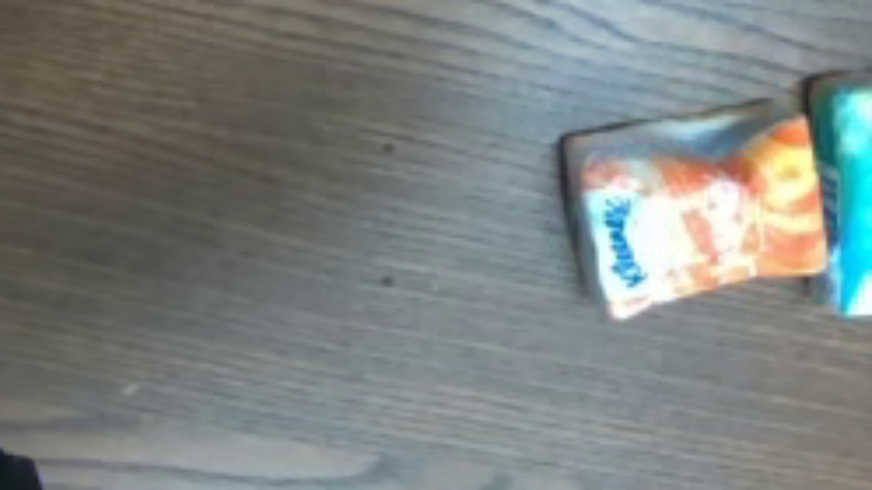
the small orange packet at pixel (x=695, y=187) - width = 75 mm
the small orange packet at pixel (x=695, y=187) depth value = 341 mm
